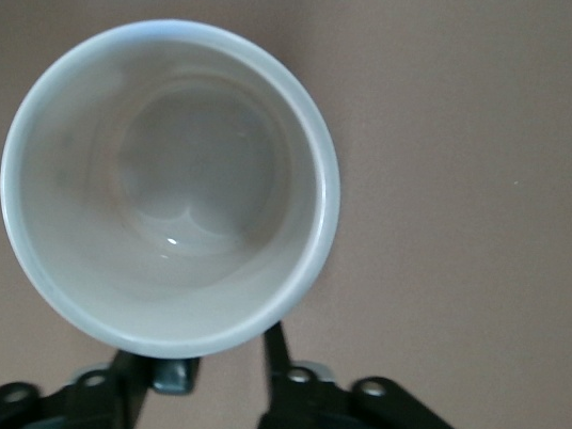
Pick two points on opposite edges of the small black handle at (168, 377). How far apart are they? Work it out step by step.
Real size ≈ 1.4 cm
Opposite edges: (153, 377), (195, 377)
Apparent size = 195 - 153 = 42 px
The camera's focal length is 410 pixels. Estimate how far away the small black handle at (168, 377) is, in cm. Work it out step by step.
Distance from the camera = focal length · real size / apparent size = 410 · 1.4 / 42 = 13.7 cm
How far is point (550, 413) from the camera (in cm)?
21.2
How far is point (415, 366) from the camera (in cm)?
21.0
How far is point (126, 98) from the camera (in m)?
0.19
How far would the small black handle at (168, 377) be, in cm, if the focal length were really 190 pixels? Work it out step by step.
Distance from the camera = focal length · real size / apparent size = 190 · 1.4 / 42 = 6.3 cm
